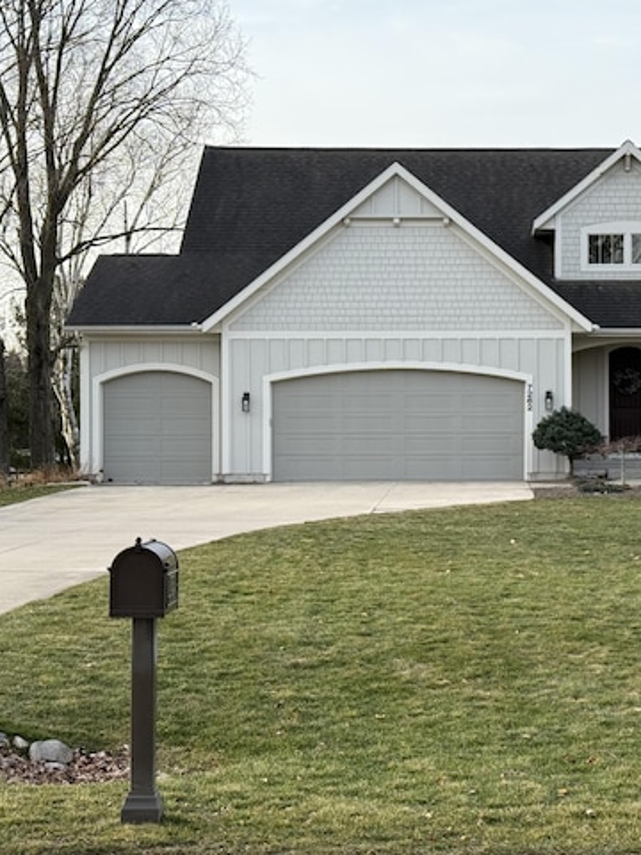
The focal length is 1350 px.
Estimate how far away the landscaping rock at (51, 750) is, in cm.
752.3
